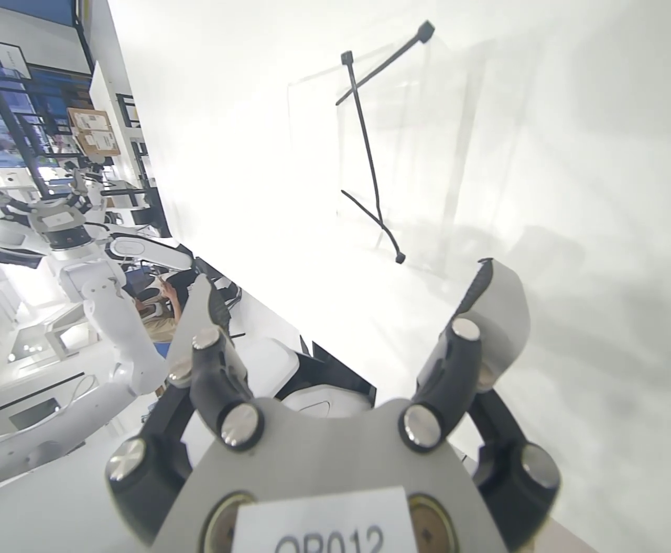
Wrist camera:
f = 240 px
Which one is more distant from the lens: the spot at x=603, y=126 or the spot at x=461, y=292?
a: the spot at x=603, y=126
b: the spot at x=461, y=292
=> b
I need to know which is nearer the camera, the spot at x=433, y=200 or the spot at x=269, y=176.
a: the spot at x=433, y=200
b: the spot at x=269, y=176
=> a
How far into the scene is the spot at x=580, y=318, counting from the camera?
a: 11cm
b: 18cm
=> a
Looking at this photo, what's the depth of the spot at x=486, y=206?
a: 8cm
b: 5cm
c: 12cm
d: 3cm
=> c
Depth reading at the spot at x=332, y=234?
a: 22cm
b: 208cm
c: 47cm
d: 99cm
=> a
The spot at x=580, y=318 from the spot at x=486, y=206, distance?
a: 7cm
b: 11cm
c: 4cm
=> a
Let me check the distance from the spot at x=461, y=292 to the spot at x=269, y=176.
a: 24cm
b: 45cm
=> a
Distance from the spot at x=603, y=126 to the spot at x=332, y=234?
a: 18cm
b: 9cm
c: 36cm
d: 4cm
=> a
